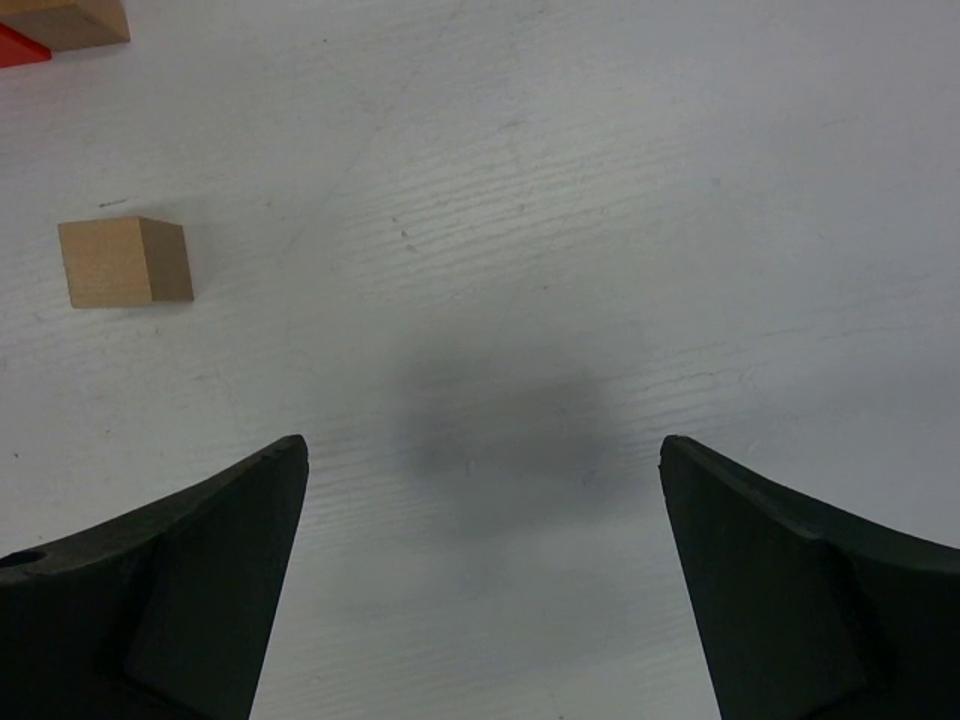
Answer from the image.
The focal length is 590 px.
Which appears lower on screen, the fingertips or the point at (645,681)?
The point at (645,681).
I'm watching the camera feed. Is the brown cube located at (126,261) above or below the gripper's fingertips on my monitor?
Above.
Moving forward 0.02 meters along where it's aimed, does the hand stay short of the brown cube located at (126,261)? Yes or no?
Yes.
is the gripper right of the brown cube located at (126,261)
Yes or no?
Yes.
